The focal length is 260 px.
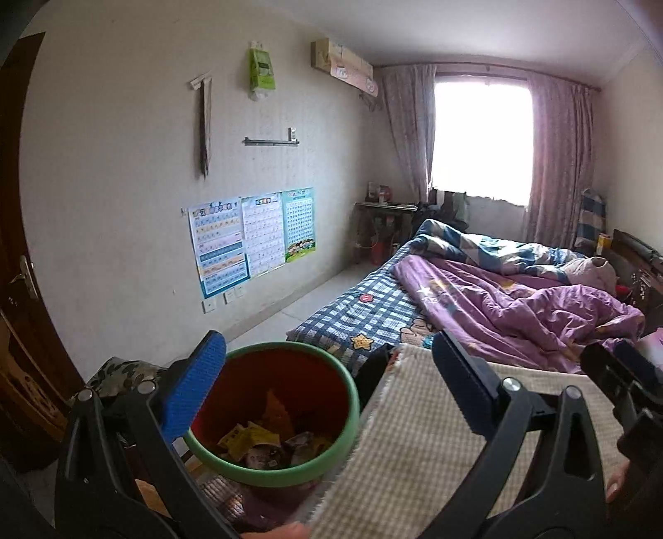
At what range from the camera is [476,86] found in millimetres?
2015

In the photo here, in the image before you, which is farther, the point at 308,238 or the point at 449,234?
the point at 308,238

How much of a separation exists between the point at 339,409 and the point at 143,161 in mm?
1361

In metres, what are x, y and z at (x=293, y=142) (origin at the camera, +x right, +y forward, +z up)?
(-0.294, 1.851, 0.931)

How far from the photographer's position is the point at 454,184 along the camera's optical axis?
2565 mm

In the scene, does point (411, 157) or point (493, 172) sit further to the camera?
point (411, 157)

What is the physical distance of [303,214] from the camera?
215.5 centimetres

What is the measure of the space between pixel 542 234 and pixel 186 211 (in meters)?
3.211

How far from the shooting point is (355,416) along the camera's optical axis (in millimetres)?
270

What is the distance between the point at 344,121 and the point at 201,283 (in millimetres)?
2072

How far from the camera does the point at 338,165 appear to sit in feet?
7.994

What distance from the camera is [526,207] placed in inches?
83.91

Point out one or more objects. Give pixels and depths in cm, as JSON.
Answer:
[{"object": "beige checked woven mat", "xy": [414, 456], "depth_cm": 24.6}, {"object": "crumpled wrappers", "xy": [265, 446], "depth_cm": 33.2}]

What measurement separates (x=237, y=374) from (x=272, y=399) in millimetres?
77

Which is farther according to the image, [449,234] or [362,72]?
[362,72]

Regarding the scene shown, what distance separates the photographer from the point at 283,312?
6.800 feet

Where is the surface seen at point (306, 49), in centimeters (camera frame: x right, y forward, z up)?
(-21.2, 167.3, 185.8)

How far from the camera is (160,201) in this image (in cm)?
111.4
